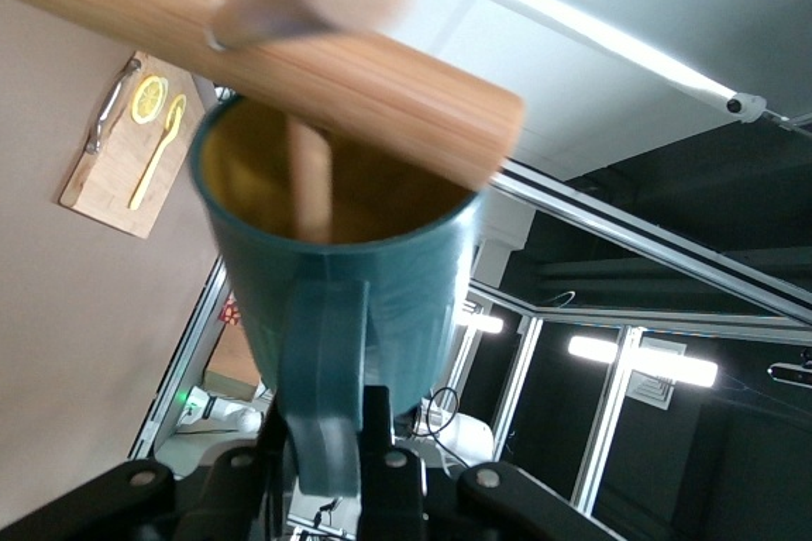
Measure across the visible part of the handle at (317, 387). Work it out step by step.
Physical size ≈ 1.7 cm
Endpoints: (279, 386), (362, 389)
Size in pixels = √((362 − 279)² + (389 − 386)²) = 83 px
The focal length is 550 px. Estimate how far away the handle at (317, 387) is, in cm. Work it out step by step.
Distance = focal length × physical size ÷ size in pixels = 550 × 1.7 ÷ 83 = 11.3 cm
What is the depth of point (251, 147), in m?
0.146
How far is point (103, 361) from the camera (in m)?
1.013
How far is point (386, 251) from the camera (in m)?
0.115
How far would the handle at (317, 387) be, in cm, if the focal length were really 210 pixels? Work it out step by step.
Distance = focal length × physical size ÷ size in pixels = 210 × 1.7 ÷ 83 = 4.3 cm
